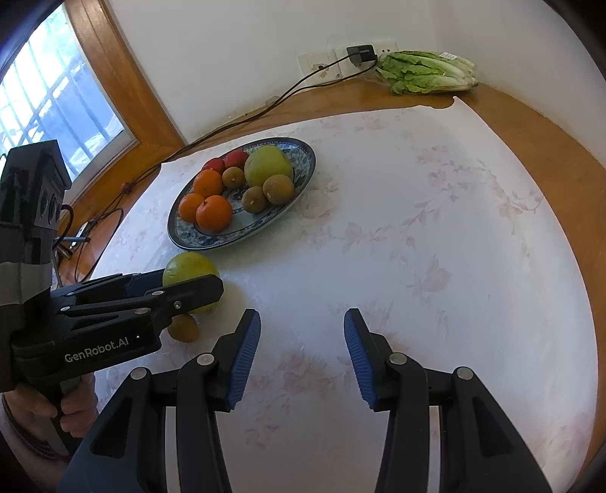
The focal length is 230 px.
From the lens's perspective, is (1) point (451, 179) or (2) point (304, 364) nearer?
(2) point (304, 364)

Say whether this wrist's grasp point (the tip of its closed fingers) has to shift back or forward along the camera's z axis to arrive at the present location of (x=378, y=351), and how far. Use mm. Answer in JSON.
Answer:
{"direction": "back", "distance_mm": 47}

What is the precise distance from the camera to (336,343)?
13.0 cm

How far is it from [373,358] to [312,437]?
68 mm

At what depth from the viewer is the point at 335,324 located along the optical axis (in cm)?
13.7

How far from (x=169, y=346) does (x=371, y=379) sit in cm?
16.5

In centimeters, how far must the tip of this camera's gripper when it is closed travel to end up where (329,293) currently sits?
2.9

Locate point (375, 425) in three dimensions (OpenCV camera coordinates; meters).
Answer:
(0.039, 0.090, 0.094)

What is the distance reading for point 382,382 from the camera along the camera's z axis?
0.069m

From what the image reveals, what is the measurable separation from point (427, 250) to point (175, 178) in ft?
1.310

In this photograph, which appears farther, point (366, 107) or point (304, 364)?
point (366, 107)

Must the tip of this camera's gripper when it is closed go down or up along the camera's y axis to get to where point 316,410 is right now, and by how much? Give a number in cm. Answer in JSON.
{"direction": "down", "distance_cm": 5.0}

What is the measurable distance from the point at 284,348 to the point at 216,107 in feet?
1.794

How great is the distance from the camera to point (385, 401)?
0.063 metres

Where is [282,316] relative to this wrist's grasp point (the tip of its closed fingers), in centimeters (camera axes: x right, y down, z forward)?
(-1.4, 0.4, 2.2)

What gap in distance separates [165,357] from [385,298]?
176 mm

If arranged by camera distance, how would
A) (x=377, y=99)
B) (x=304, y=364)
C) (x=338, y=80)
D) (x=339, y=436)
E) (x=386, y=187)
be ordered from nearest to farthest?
(x=339, y=436)
(x=304, y=364)
(x=386, y=187)
(x=377, y=99)
(x=338, y=80)

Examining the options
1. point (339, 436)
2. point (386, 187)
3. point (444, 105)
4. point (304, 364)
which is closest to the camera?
point (339, 436)

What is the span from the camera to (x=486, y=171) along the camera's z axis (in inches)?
6.25

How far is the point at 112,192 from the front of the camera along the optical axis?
0.473 m

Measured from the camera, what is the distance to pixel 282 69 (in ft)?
1.365

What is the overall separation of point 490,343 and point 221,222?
8.85 inches

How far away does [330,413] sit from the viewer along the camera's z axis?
10.6 cm

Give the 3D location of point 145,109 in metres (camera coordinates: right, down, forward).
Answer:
(-0.363, -0.337, 0.368)

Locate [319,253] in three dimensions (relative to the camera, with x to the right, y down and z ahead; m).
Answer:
(0.013, -0.001, 0.171)

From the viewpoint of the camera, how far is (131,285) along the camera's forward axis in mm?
142

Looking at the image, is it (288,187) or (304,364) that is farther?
(288,187)
